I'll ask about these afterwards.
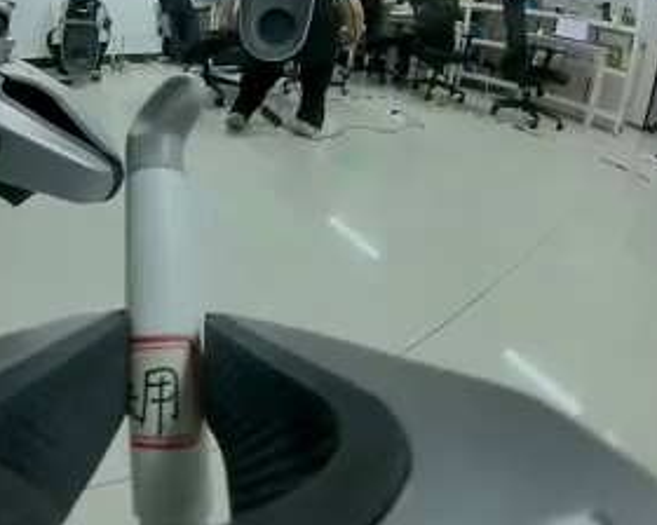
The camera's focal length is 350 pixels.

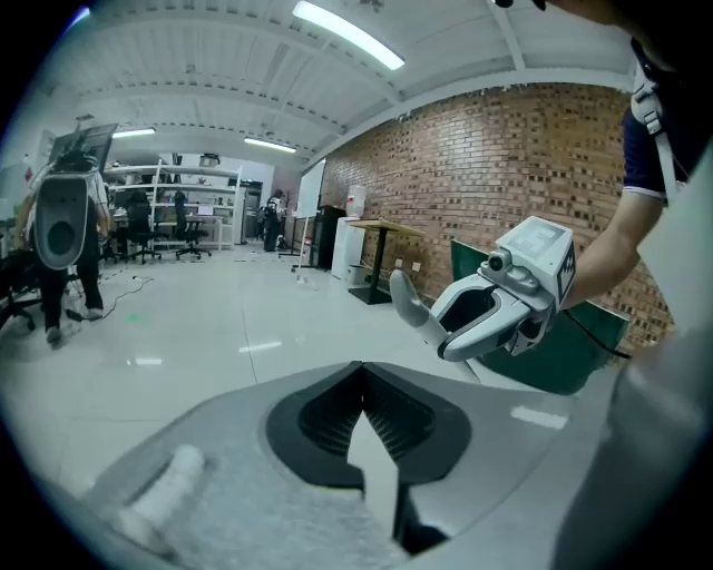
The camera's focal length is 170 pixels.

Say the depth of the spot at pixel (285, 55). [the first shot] Approximately 1.46 m
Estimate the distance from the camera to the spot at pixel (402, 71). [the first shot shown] Approximately 3.67 m
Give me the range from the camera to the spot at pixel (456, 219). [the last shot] Approximately 1.42 m
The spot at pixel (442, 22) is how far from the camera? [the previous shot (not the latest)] Approximately 3.17 m
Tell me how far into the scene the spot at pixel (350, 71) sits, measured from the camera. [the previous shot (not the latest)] Approximately 3.72 m
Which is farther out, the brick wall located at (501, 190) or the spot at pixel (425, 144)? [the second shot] The spot at pixel (425, 144)
